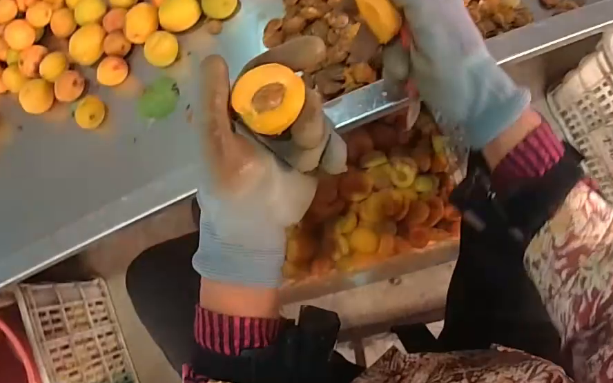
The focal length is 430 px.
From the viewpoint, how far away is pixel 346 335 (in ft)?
2.813

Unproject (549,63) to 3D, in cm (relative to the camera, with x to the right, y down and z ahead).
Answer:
(48.2, -25.5, 71.8)

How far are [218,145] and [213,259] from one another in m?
0.076

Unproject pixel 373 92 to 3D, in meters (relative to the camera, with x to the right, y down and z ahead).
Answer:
(0.058, -0.087, 0.364)

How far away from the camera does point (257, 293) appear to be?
28.2cm

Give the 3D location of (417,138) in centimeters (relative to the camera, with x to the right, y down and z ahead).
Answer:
(19.0, -9.0, 70.6)

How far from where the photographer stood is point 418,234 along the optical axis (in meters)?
0.632

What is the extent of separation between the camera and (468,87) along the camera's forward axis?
0.247 metres

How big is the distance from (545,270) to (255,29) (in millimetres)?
380

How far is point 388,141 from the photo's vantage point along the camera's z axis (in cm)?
71.8

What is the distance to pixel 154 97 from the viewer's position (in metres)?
0.455

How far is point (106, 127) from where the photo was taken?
46.5cm

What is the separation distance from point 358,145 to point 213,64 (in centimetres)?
44.9

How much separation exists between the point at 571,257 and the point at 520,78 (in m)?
0.609

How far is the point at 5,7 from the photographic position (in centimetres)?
43.4

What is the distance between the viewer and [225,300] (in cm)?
27.0

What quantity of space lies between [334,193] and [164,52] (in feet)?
1.059
